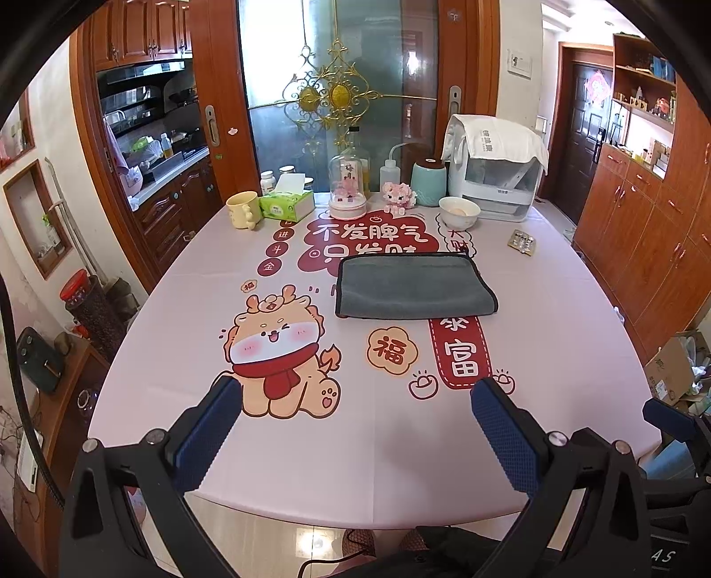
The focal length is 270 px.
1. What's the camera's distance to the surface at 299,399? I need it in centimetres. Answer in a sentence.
The range from the camera to the surface at 299,399 is 37.5 cm.
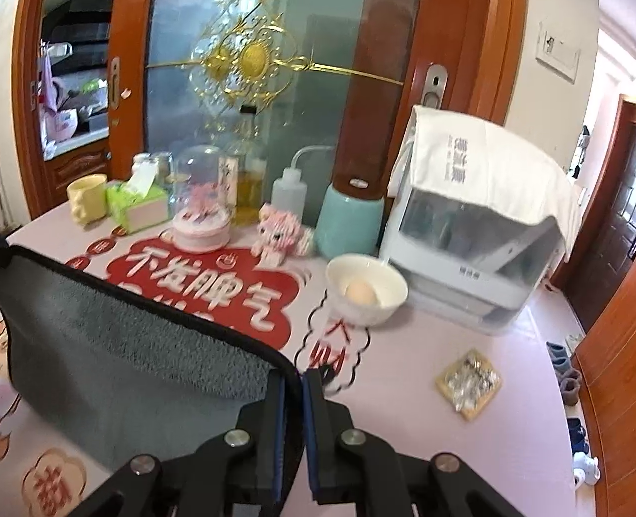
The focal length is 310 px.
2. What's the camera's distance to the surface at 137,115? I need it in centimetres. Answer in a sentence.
The range from the camera to the surface at 137,115 is 64.0 cm.
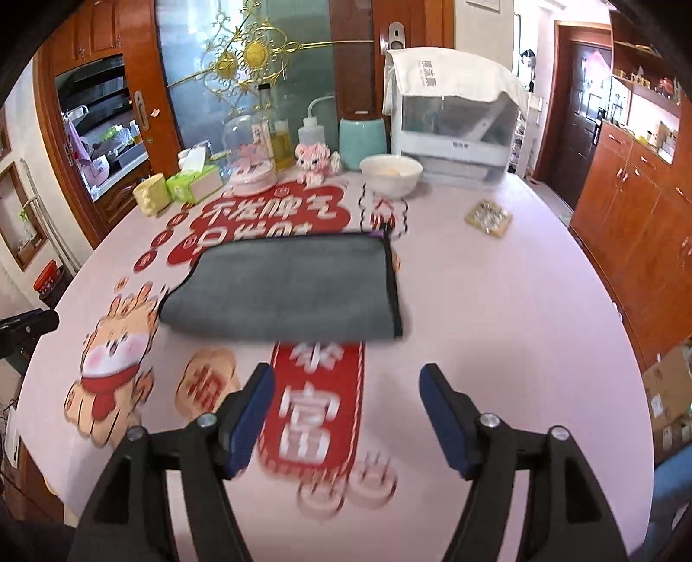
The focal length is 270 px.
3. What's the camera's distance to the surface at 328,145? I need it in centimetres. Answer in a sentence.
The range from the camera to the surface at 328,145 is 60.5 cm.
